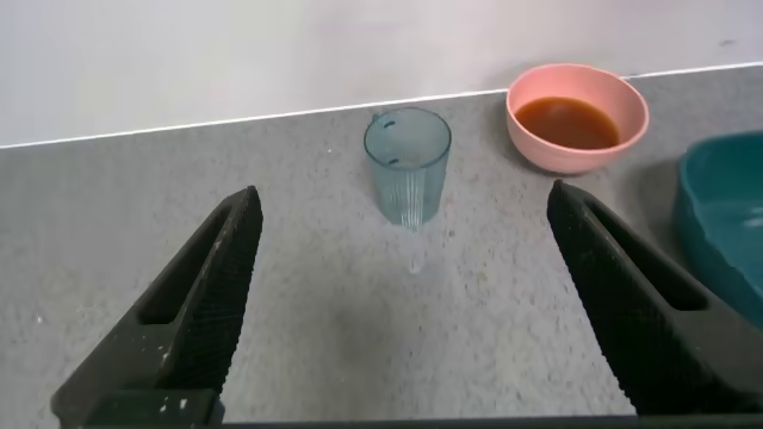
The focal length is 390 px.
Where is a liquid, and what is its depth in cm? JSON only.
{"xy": [563, 119], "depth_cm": 48.1}
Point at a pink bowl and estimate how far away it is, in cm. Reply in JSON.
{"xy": [574, 81], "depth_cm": 47.2}
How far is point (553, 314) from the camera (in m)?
0.367
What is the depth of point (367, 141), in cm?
37.6
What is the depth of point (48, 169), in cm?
55.7
